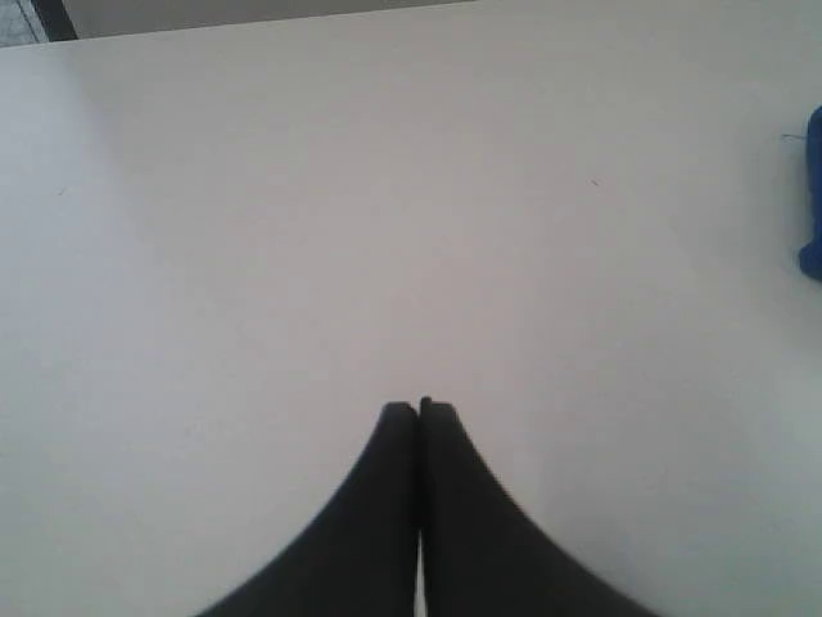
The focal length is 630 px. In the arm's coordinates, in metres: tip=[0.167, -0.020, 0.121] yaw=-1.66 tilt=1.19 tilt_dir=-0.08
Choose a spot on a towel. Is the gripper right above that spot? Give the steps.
Towel: at (812, 193)
Going straight down, the gripper lands: below the picture
Error right in the picture ≈ 0.220 m
Error up in the picture ≈ 0.230 m
Picture right, in the arm's axes = (cos(yaw), sin(yaw)) = (cos(-1.66), sin(-1.66)) = (-0.089, -0.996)
Picture up, in the arm's axes = (-sin(yaw), cos(yaw)) = (0.996, -0.089)
Move = error right × picture right + error up × picture up = 0.220 × (-0.089, -0.996) + 0.230 × (0.996, -0.089) = (0.210, -0.240) m
Goal = tip + move = (0.167, -0.020) + (0.210, -0.240) = (0.377, -0.260) m
Distance to move = √(0.210² + (-0.240)²) = 0.319 m
Lined up (within 0.02 m)? 0.319 ≥ 0.02, so no
